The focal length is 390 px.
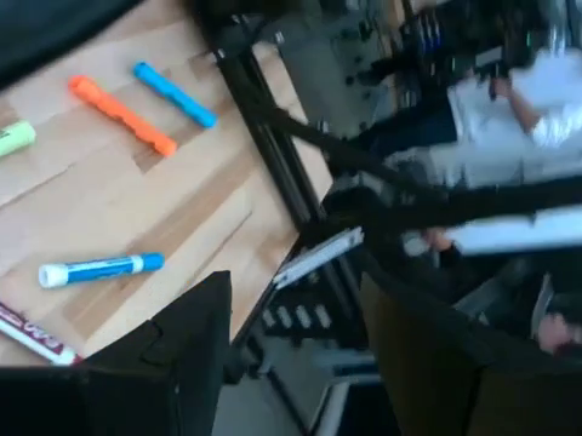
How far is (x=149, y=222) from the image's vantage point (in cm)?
40.7

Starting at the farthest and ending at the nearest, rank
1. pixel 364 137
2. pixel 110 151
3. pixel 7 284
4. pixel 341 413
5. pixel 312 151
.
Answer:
pixel 364 137 > pixel 341 413 > pixel 312 151 > pixel 110 151 > pixel 7 284

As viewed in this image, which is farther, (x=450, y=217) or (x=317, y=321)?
(x=317, y=321)

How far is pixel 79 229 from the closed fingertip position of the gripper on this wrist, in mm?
301

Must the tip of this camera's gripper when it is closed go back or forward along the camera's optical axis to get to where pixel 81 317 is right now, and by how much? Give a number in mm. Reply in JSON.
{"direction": "forward", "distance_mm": 219}

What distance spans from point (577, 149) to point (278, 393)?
3.439 m

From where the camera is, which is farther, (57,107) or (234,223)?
(234,223)

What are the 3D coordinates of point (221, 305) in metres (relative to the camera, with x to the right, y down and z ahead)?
(-0.016, 0.020, 0.087)

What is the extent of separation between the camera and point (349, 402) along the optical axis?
225.3 centimetres

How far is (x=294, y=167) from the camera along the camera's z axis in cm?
64.6

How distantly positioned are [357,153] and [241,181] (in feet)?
0.542

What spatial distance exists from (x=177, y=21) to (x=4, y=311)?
0.396m

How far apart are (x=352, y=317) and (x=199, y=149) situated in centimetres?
42.7

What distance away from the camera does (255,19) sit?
20.30 inches

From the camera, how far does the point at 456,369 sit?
6.6 centimetres

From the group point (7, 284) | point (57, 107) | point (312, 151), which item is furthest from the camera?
point (312, 151)

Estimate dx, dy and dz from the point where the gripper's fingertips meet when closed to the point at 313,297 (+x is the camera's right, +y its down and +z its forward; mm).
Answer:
(37, 124, 608)

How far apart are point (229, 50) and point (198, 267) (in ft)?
0.975

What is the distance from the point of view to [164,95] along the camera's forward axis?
44.3 cm

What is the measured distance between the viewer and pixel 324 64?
2.950 metres

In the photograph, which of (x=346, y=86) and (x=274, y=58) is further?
(x=346, y=86)

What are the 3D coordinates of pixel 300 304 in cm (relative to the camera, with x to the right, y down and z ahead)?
(1.6, 16.2, 73.7)

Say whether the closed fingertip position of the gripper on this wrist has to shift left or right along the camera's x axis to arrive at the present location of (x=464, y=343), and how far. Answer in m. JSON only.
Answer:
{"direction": "right", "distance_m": 0.027}

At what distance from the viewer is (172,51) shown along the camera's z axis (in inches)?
18.71

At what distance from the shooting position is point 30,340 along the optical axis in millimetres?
278

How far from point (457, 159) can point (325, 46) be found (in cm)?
162.2

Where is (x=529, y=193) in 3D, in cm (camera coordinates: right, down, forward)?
(27.6, -2.9, 47.2)
